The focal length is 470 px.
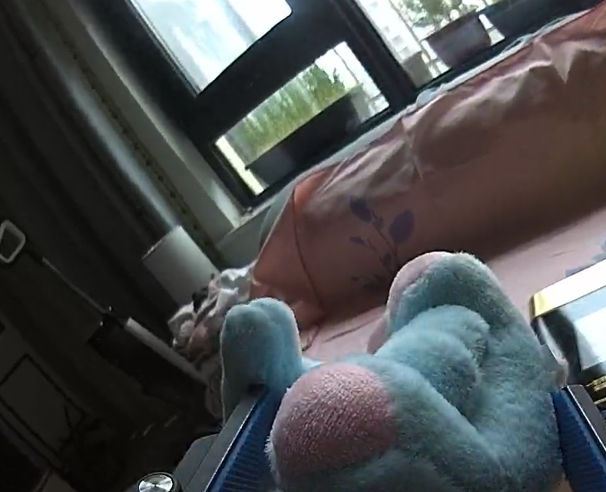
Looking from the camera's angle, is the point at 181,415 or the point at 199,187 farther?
the point at 181,415

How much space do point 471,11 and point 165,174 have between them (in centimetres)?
105.7

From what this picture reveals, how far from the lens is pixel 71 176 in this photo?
1482mm

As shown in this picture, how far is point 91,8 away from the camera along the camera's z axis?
1.374 meters

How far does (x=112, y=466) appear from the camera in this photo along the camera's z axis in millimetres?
2028

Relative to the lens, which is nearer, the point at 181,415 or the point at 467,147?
the point at 467,147

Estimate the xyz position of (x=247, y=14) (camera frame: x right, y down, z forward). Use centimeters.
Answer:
(-19.7, -68.9, 131.0)

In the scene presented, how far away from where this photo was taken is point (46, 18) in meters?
1.323

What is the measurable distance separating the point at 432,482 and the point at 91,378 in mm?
2435

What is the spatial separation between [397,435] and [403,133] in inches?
25.45

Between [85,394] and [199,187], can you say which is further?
[85,394]

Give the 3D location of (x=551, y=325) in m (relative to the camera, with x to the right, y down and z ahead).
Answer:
(0.137, 0.044, 0.235)

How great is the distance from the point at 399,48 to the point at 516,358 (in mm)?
1284

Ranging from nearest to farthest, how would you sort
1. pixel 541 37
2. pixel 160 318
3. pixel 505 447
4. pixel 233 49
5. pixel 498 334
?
1. pixel 505 447
2. pixel 498 334
3. pixel 541 37
4. pixel 233 49
5. pixel 160 318

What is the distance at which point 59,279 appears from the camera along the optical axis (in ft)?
4.490

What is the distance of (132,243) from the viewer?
5.042 feet

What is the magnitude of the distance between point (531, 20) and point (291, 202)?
2.809ft

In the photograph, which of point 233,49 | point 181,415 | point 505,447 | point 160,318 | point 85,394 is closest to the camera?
point 505,447

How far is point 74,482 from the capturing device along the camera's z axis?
1879 mm

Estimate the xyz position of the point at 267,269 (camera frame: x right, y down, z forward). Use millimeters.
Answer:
(-62, 39, 822)

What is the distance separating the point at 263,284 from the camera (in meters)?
0.820

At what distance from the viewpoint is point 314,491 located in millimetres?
81

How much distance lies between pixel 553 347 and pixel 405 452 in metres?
0.178
